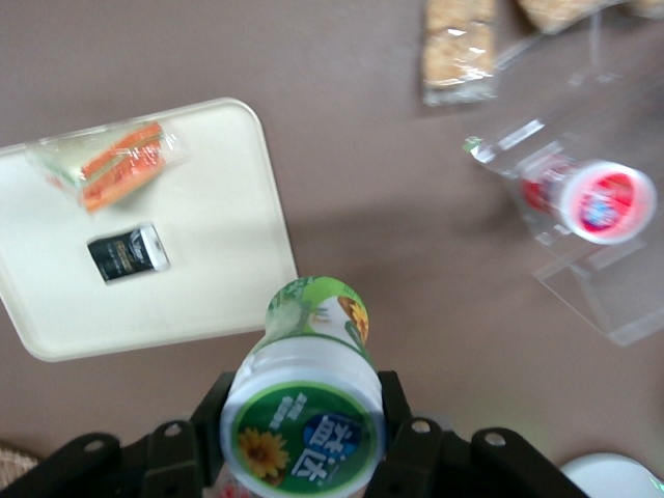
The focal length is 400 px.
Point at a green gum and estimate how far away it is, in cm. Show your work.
Location: (309, 393)
Edge pixels: (230, 387), (381, 387)
Size in the image = 381 - 230 = 151 px
True size ≈ 4.7 cm
Depth = focal length * true size / size in the image = 400 * 4.7 / 151 = 12.5 cm
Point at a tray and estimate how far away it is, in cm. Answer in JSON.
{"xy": [208, 259], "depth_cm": 48.2}
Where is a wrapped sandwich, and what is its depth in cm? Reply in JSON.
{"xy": [111, 164], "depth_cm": 39.4}
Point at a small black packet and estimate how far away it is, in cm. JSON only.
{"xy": [127, 253], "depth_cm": 47.2}
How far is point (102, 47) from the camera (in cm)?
42.3
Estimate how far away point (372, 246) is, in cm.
47.0
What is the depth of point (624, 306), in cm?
47.3
